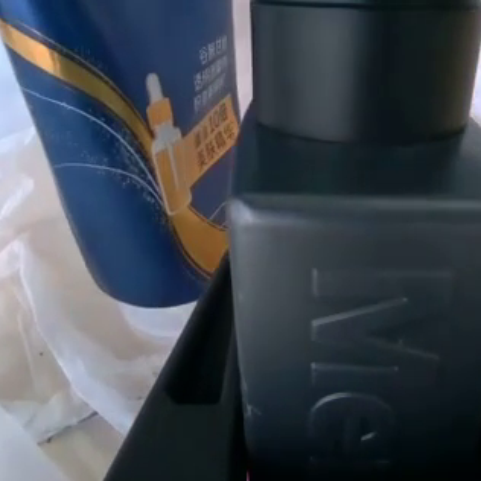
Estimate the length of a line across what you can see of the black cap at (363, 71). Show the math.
Real size ≈ 2.8 cm
Endpoints: (254, 71), (475, 71)
Size in the image = 475 - 254 = 221 px
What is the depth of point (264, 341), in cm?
6.1
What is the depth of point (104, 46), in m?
0.11
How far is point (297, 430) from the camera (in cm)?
6.9
